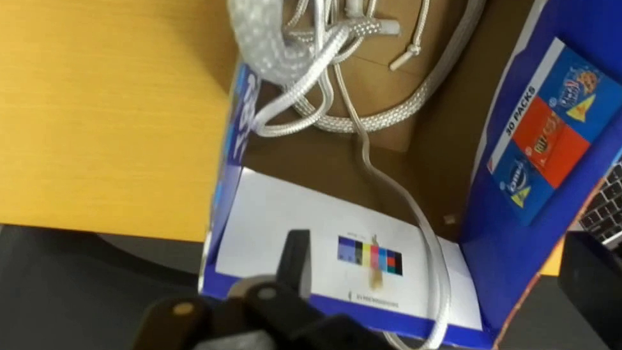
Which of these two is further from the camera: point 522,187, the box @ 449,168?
It would be the box @ 449,168.
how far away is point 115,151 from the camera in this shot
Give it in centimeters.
That's 43.7 centimeters.
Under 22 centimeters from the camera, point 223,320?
yep
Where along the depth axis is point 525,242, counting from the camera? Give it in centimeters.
Around 22.9 centimeters.
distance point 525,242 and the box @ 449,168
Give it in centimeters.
Best guess: 11.1 centimeters.
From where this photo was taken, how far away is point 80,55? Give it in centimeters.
About 39.3 centimeters.
